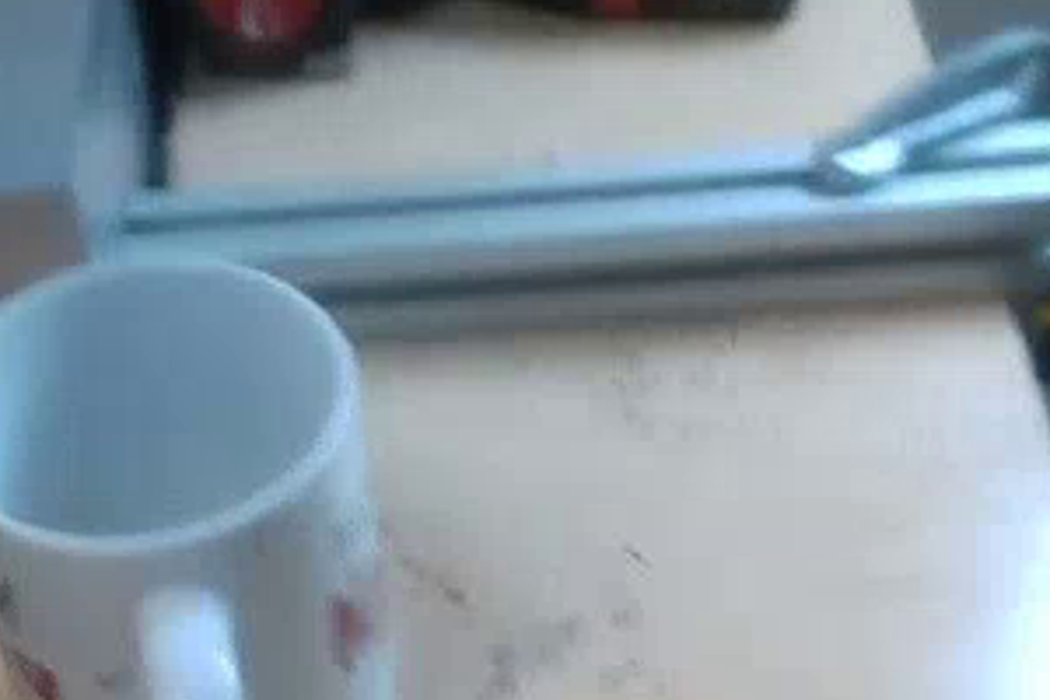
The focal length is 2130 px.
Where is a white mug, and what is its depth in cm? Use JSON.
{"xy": [148, 460], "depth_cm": 44.8}
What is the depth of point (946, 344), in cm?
53.6
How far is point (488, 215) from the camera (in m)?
0.538
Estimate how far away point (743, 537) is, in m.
0.497
